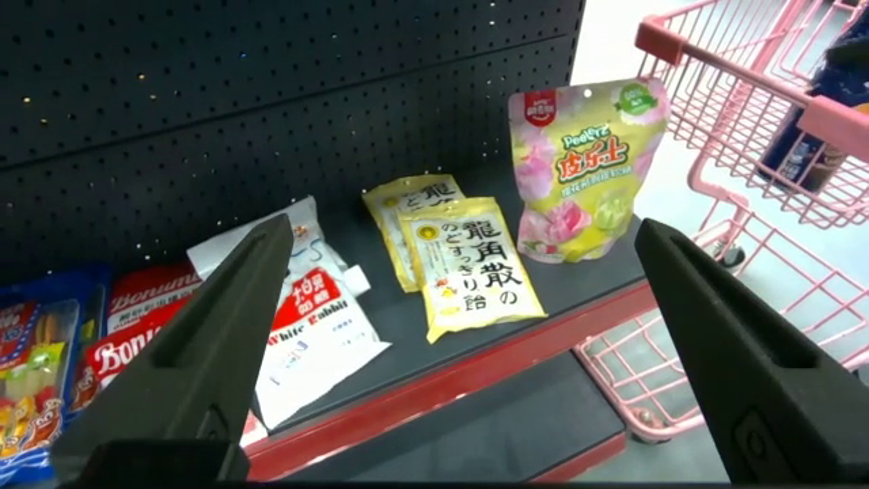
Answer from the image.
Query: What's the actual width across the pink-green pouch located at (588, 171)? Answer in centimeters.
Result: approximately 15.6 centimetres
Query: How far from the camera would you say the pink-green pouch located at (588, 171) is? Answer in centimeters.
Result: approximately 48.3 centimetres
